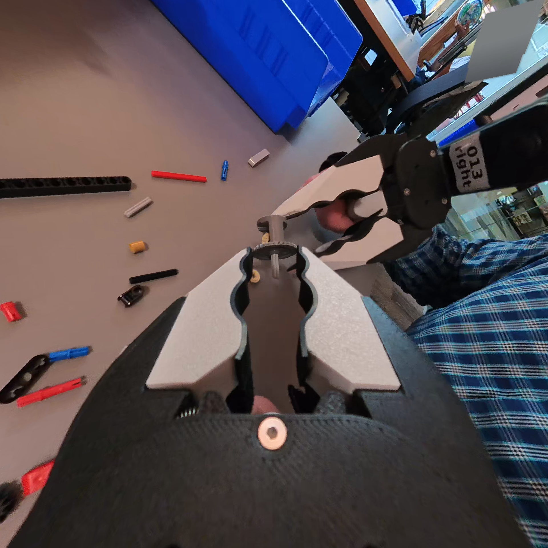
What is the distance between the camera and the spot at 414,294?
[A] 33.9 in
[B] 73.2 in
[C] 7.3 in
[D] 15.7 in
D
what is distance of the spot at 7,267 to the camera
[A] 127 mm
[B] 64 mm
A
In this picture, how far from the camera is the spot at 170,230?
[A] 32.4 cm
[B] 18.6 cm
B
